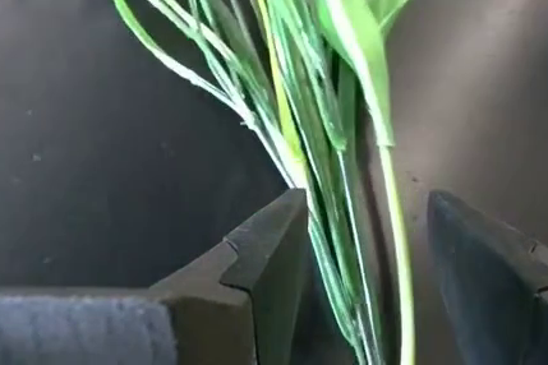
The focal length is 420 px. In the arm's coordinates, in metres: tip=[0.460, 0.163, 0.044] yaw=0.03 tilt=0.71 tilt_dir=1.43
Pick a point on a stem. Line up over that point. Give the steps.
Stem: at (392, 201)
Spot straight below the gripper: (351, 228)
Offset right in the image: about 0.014 m
Offset up in the image: about 0.010 m
Image right, in the arm's axes = (cos(yaw), sin(yaw)) = (cos(0.03), sin(0.03)) = (1.000, 0.030)
Image up, in the arm's axes = (-sin(yaw), cos(yaw)) = (-0.030, 1.000)
Move = offset right * image right + offset up * image up = 0.014 * (1.000, 0.030) + 0.010 * (-0.030, 1.000) = (0.014, 0.010) m
Target = tip + move = (0.460, 0.163) + (0.014, 0.010) = (0.474, 0.173) m
Length of the move = sqrt(0.014^2 + 0.010^2) = 0.017 m
Already lined up (within 0.02 m)? 0.017 < 0.02, so yes
